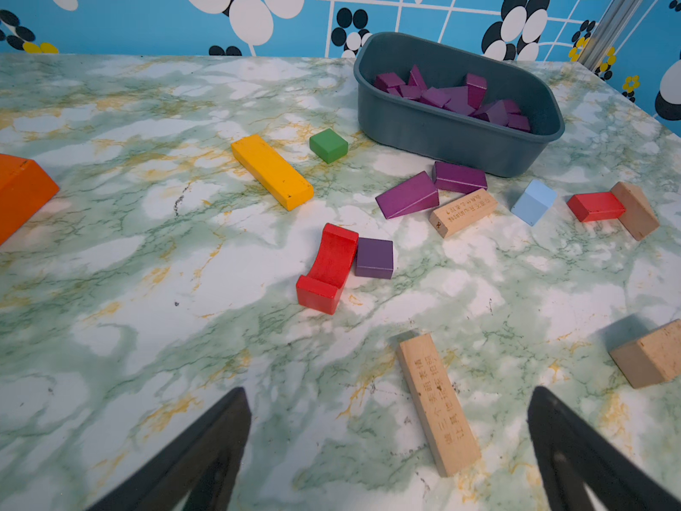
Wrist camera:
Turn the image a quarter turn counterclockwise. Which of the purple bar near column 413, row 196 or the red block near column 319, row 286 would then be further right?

the red block

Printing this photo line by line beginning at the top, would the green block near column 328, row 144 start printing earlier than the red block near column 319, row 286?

yes

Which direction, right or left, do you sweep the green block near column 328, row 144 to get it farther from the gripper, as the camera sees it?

left

